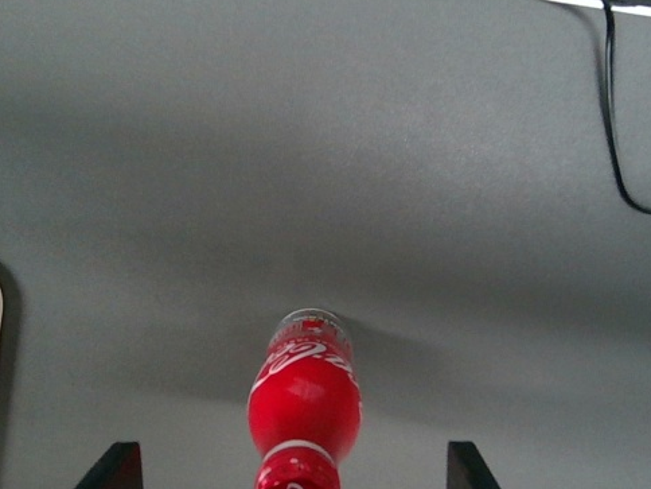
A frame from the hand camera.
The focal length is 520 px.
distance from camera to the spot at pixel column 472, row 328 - 0.335m.
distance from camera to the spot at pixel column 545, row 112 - 0.325m.
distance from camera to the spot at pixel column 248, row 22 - 0.321m.
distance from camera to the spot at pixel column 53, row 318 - 0.334m.
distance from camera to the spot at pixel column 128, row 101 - 0.324m.
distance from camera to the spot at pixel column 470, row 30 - 0.322m.
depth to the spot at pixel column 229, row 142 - 0.326m.
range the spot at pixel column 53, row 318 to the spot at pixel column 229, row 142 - 0.163m.
